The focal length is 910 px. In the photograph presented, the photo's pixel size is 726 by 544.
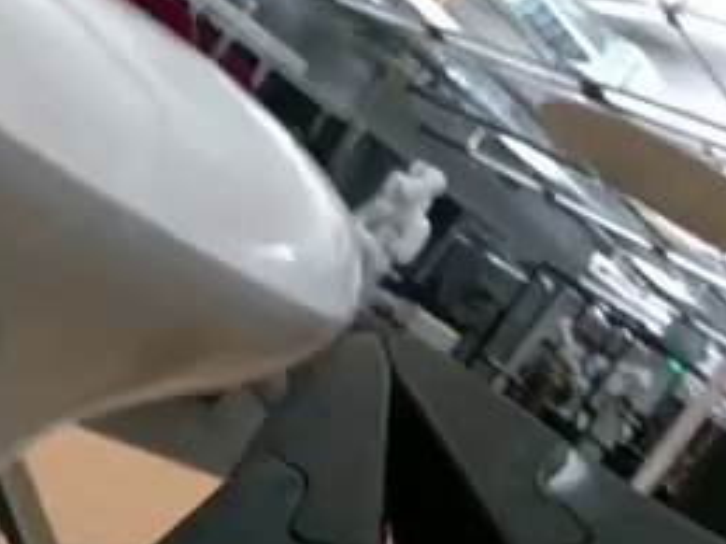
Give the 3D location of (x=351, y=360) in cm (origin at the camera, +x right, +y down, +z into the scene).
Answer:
(-0.1, 0.9, 9.6)

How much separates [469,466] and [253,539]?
0.067 feet

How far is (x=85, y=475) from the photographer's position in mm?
971

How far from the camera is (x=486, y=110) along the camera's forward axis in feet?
15.948

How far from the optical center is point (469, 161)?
191.23 inches

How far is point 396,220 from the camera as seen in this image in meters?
3.291

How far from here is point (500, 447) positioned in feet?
0.250

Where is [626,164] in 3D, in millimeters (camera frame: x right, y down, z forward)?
(275, -115, 972)

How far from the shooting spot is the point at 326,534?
0.201 ft

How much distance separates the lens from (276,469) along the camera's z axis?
0.230 ft

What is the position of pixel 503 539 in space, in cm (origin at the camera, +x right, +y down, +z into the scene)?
(0.9, 1.8, 6.5)

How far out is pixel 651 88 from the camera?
4.818m

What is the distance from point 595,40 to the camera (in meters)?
4.732
